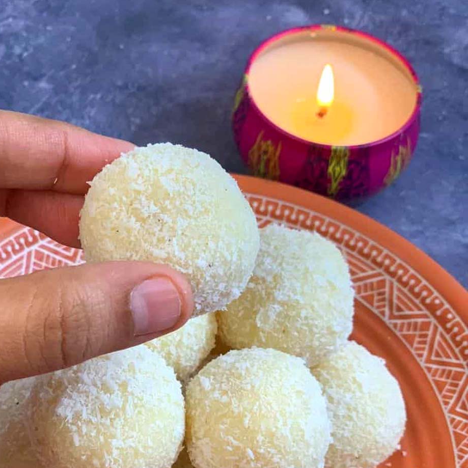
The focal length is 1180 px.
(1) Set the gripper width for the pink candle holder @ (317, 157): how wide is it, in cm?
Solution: 6.1 cm
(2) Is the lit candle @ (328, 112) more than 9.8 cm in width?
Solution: no
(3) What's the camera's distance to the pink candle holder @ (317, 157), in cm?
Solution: 39.1 cm
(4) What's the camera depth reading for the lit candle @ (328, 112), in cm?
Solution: 42.8 cm
